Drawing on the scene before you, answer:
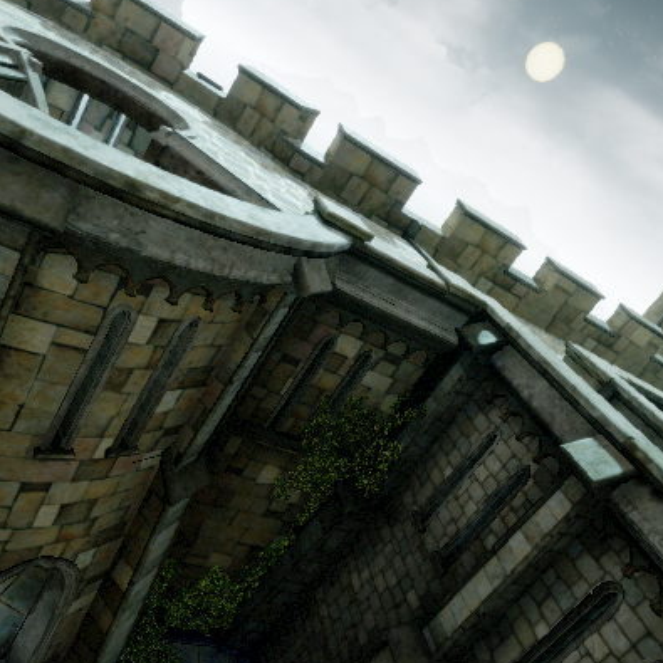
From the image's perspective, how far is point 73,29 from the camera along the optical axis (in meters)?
12.1

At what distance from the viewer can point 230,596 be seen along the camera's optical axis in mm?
12918

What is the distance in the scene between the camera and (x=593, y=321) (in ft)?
56.3

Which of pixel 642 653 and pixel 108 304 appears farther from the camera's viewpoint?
pixel 642 653

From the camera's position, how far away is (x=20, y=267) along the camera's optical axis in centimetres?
555

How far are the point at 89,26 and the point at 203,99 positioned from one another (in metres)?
2.99

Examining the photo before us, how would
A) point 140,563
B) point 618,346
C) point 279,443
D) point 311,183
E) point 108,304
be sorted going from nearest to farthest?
point 108,304, point 140,563, point 279,443, point 311,183, point 618,346

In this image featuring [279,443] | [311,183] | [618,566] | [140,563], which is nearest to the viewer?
[618,566]

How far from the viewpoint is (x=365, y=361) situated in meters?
11.3

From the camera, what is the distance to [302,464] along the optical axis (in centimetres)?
1214

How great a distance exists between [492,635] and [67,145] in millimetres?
9231

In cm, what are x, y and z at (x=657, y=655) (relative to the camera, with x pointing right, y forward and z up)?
(404, 694, -401)

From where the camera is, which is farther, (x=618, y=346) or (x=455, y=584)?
(x=618, y=346)

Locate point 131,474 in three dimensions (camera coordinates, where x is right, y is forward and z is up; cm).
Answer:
(-330, 887, -232)

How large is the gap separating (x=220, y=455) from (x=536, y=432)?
6.23 meters

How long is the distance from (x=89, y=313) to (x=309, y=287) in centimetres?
297

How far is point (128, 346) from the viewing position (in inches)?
277

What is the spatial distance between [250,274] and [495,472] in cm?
593

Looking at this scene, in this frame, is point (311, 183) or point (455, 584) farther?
point (311, 183)

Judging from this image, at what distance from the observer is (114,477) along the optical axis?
8563 mm

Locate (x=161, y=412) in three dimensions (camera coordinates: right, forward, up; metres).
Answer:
(-2.64, 8.33, -1.23)

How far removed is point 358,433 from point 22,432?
274 inches

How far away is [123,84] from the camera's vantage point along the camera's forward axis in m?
10.7
